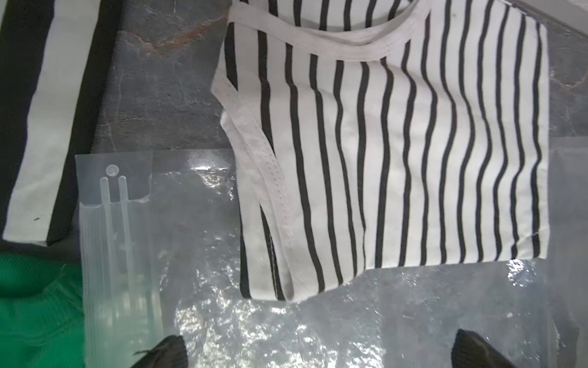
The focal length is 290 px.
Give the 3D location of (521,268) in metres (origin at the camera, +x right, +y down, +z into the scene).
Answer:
(0.213, 0.074, 0.245)

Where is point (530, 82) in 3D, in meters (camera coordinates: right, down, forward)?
(0.210, -0.084, 0.237)

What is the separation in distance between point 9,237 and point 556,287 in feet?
1.39

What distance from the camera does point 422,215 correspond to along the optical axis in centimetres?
21.6

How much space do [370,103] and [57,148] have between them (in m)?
0.18

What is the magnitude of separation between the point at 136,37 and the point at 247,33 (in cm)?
6.2

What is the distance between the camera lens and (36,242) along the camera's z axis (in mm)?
163

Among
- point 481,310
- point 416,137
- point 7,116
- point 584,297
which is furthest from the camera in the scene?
point 584,297

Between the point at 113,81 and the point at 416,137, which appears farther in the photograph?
the point at 416,137

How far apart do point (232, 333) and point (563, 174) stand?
0.32 m

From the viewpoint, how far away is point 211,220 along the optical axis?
7.26 inches

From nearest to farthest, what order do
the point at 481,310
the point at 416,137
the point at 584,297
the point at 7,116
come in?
1. the point at 7,116
2. the point at 416,137
3. the point at 481,310
4. the point at 584,297

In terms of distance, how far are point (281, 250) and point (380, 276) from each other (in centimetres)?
8.6

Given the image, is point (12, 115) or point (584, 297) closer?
point (12, 115)

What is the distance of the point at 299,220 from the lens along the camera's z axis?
184mm

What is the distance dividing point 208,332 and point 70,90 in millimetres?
150

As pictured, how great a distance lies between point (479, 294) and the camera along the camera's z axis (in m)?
0.23

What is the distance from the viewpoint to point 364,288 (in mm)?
210

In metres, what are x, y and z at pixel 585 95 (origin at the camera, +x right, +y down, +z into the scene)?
(0.284, -0.081, 0.254)

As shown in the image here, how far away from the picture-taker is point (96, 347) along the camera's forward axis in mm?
174

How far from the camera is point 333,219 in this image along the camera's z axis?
0.19m

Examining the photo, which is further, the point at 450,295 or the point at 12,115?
the point at 450,295

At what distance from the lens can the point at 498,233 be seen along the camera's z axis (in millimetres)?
235
